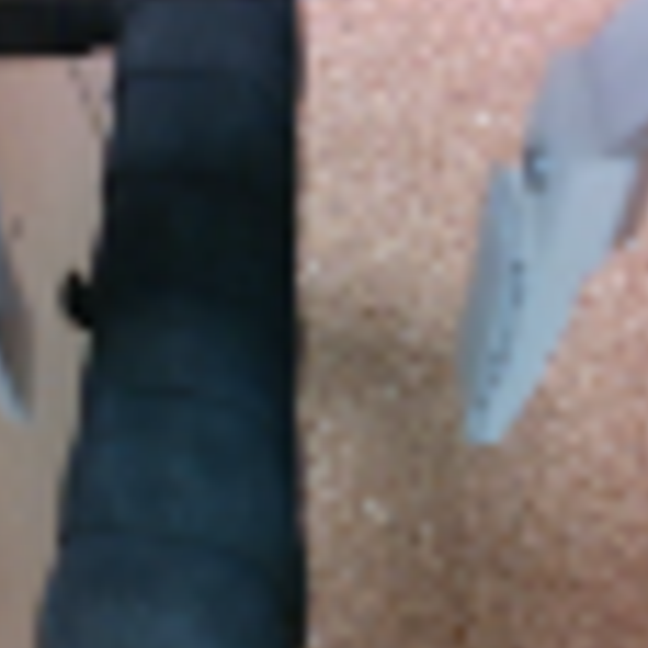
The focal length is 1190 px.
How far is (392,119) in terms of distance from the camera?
0.363 m

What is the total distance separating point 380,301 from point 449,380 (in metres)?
0.031

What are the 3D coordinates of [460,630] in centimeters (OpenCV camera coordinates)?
(3.1, 7.1, 27.4)

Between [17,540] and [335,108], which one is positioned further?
[335,108]

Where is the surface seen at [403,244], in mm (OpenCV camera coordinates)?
(22, -22, 336)

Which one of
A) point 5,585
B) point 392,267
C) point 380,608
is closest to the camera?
point 5,585

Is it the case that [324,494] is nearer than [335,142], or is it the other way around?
[324,494]

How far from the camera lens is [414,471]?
0.299 m

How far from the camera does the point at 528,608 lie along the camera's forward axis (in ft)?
0.906

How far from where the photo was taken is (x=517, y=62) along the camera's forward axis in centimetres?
37.2

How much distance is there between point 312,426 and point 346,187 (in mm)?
78

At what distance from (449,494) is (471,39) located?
15.6 centimetres

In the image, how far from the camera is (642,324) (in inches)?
12.56

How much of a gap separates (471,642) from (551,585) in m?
0.023

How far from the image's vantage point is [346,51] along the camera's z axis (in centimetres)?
38.5

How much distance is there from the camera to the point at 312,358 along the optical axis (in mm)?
321

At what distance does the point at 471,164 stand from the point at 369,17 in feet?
0.238

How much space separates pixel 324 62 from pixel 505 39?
57 mm

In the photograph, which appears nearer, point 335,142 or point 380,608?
point 380,608

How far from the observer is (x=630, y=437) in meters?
0.300

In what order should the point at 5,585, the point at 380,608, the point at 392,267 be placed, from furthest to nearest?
1. the point at 392,267
2. the point at 380,608
3. the point at 5,585

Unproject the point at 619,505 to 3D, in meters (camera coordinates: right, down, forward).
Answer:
(0.071, 0.044, 0.289)

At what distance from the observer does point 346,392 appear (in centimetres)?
31.4
